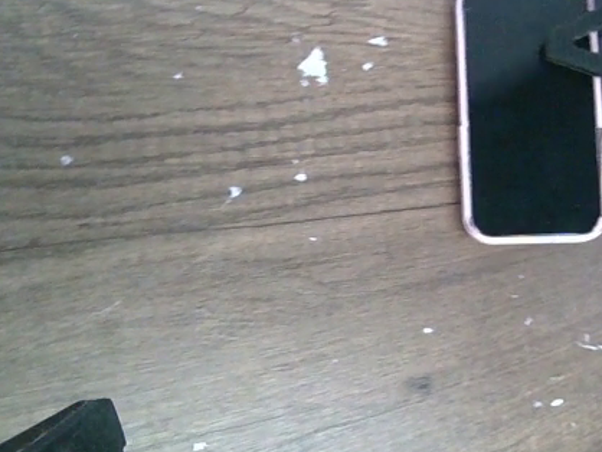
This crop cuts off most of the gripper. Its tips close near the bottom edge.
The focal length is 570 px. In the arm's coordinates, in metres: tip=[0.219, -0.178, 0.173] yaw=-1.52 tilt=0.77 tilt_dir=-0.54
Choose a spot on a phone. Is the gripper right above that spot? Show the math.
Phone: pixel (533, 134)
Spot straight below the gripper: (198, 371)
Gap right in the picture: about 0.169 m
Gap up in the picture: about 0.123 m
Picture right, in the arm's axes = (cos(yaw), sin(yaw)) = (cos(-1.52), sin(-1.52)) = (0.051, -0.999)
Picture up, in the arm's axes = (-sin(yaw), cos(yaw)) = (0.999, 0.051)
Move = gap right * picture right + gap up * picture up = 0.169 * (0.051, -0.999) + 0.123 * (0.999, 0.051) = (0.131, -0.163) m
Goal = tip + move = (0.219, -0.178) + (0.131, -0.163) = (0.350, -0.341) m
Distance to move = sqrt(0.131^2 + (-0.163)^2) = 0.209 m
Lined up (within 0.02 m)? 0.209 >= 0.02, so no
